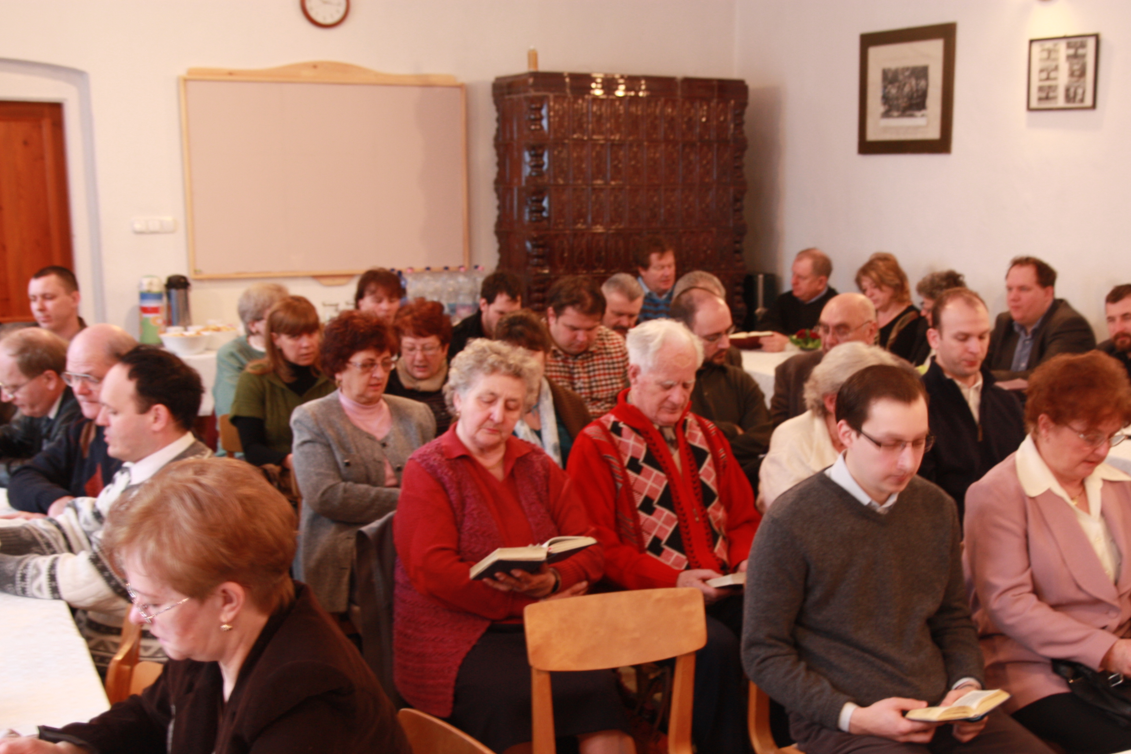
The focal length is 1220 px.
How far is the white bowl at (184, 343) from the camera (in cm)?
728.1
